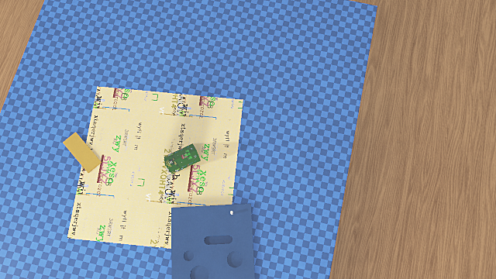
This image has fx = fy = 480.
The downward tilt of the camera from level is 74 deg.
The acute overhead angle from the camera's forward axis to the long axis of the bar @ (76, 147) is 42 deg.
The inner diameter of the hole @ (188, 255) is 1.9 cm.
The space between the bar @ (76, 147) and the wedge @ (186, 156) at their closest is 12.5 cm.
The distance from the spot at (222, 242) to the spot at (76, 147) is 35.2 cm.
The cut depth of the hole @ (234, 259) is 0.6 cm.
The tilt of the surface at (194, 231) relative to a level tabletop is 0 deg.
